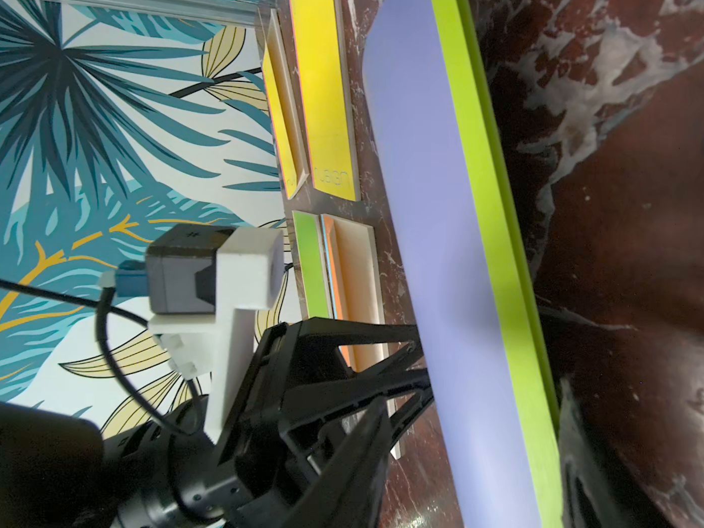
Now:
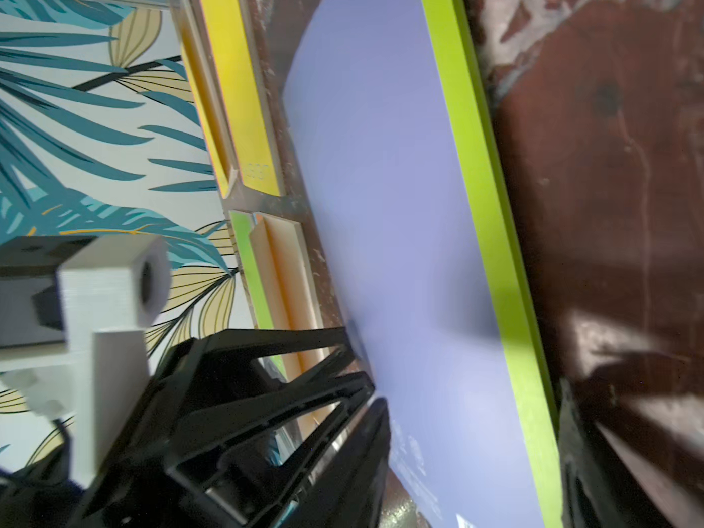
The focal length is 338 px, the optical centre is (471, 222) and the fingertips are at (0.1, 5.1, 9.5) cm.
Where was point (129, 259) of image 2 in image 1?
[265, 248]
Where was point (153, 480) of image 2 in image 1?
[267, 441]
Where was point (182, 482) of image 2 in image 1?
[290, 446]
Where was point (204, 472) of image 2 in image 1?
[305, 440]
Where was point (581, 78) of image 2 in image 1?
[693, 121]
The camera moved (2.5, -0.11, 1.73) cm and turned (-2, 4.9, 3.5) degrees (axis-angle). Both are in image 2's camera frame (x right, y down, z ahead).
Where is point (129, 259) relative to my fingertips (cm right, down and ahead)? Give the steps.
Match in image 1: (265, 248)
Lens distortion: small
Corrected for the turn = (265, 248) rotated by (2, -4.9, -3.5) degrees = (226, 251)
Parallax in x = 226 − 129 = 97 px
Pixels from centre = 226 − 471 = -245 px
Depth = (focal length × move right − pixels from centre × move ahead) ÷ parallax = (338 × 2.5 − (-245) × 1.73) ÷ 97 = (845 − (-423.85)) ÷ 97 = 1268.85 ÷ 97 = 13.1 cm
Right of the camera = (x − centre x) × depth ÷ focal length = (129 − 471) × 13.1 ÷ 338 = -13.3 cm
Down from the camera = (y − centre y) × depth ÷ focal length = (259 − 222) × 13.1 ÷ 338 = 1.4 cm
From the fingertips = (right, down, depth) − fingertips = (-13.3, 1.4, 13.1) − (0.1, 5.1, 9.5) = (-13.4, -3.7, 3.6) cm
Between the fingers? no
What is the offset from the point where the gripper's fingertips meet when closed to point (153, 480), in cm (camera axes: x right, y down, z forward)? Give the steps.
Match in image 1: (267, 441)
Lens distortion: small
Corrected for the turn = (267, 441) rotated by (2, -4.9, -3.5) degrees = (245, 449)
Parallax in x = 245 − 153 = 92 px
Pixels from centre = 245 − 471 = -226 px
Depth = (focal length × move right − pixels from centre × move ahead) ÷ parallax = (338 × 2.5 − (-226) × 1.73) ÷ 92 = (845 − (-390.98)) ÷ 92 = 1235.98 ÷ 92 = 13.4 cm
Right of the camera ≈ -12.6 cm
Down from the camera ≈ 9.6 cm
From the fingertips = (right, down, depth) − fingertips = (-12.6, 9.6, 13.4) − (0.1, 5.1, 9.5) = (-12.7, 4.5, 3.9) cm
Between the fingers? no
